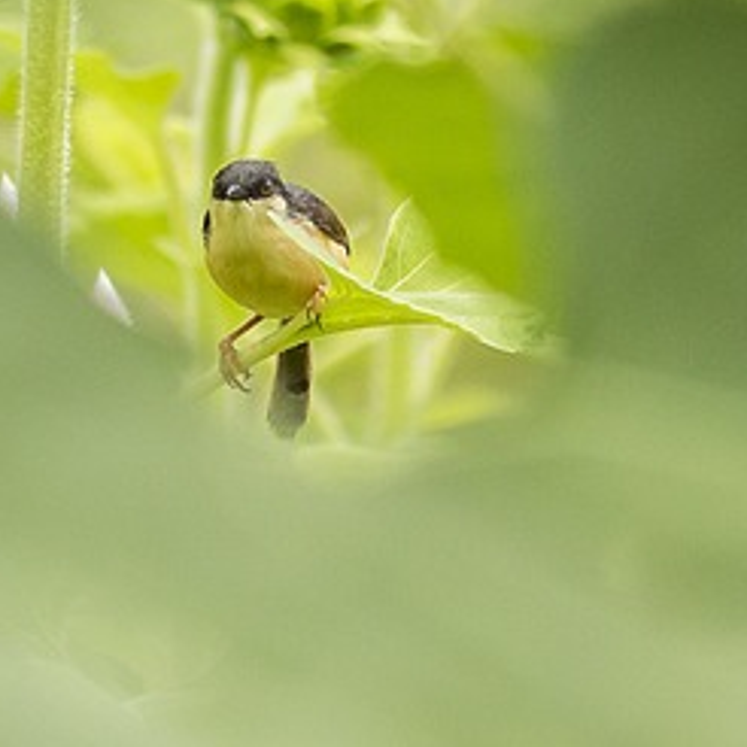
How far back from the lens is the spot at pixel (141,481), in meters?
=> 0.708 m
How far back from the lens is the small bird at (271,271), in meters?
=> 1.318 m
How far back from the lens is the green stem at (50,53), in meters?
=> 1.155 m
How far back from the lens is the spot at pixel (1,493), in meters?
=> 0.702 m
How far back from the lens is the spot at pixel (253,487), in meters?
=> 0.711 m
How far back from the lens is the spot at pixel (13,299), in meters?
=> 0.725 m
